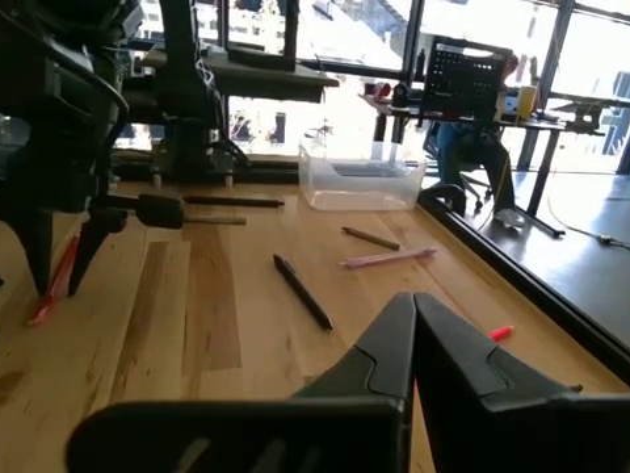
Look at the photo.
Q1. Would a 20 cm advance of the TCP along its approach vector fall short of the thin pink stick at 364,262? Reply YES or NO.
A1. YES.

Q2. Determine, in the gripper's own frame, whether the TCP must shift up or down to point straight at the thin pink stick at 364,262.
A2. down

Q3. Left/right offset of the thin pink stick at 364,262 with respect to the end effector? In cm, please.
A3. 2.6 to the left

